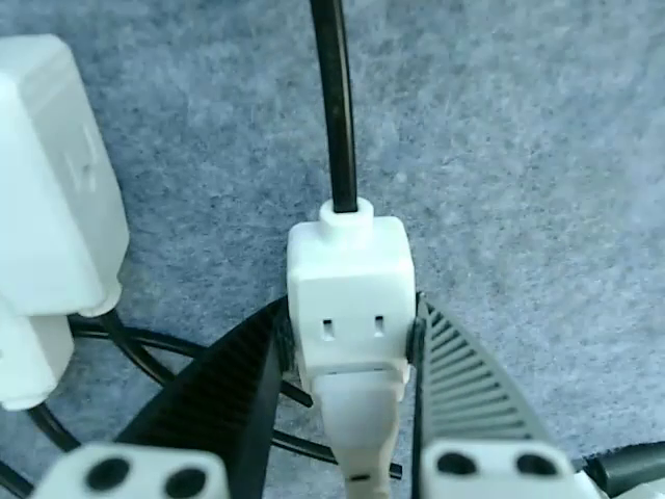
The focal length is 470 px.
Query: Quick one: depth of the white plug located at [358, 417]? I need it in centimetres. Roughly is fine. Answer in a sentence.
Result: The distance from the camera to the white plug located at [358, 417] is 12 centimeters.
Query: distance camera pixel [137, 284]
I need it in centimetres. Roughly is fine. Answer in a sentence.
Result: Judging by eye, pixel [137, 284] is 13 centimeters from the camera.
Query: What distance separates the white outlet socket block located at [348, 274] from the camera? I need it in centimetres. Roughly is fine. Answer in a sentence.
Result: The camera is separated from the white outlet socket block located at [348, 274] by 10 centimeters.
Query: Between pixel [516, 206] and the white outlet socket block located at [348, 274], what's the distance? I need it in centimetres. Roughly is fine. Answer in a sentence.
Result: Going straight from pixel [516, 206] to the white outlet socket block located at [348, 274] covers 6 centimeters.
